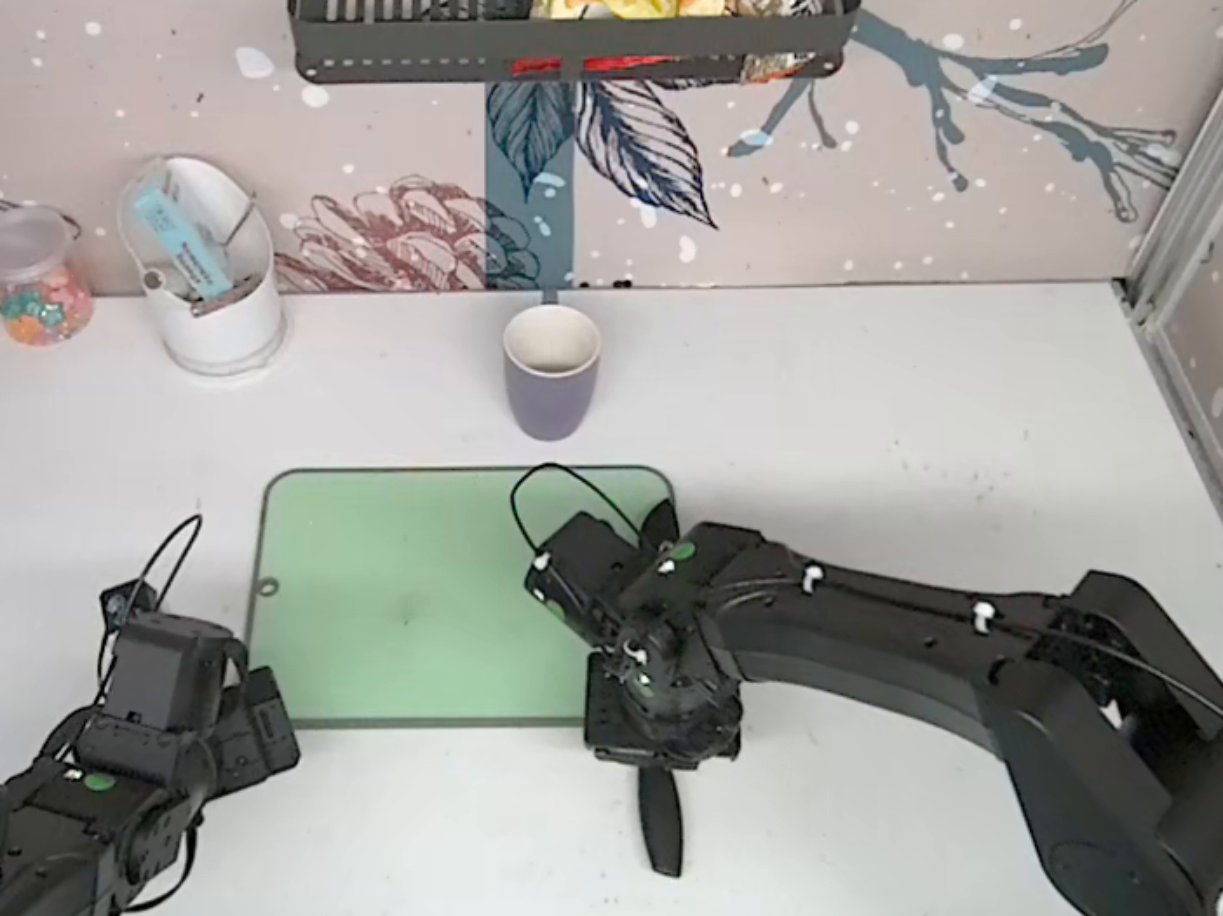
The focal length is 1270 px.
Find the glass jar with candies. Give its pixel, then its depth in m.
(37, 267), 1.148 m
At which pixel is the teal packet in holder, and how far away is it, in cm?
(197, 258), 106.1 cm
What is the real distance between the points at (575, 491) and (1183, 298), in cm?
75.1
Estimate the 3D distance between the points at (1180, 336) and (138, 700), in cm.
106.9
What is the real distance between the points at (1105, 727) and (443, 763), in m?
0.53
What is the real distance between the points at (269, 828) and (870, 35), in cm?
80.7
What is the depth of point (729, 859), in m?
0.87
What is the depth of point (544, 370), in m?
1.04
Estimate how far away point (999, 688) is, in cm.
52.4
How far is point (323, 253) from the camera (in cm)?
124.4
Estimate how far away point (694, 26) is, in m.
0.89
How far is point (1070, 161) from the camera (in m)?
1.19
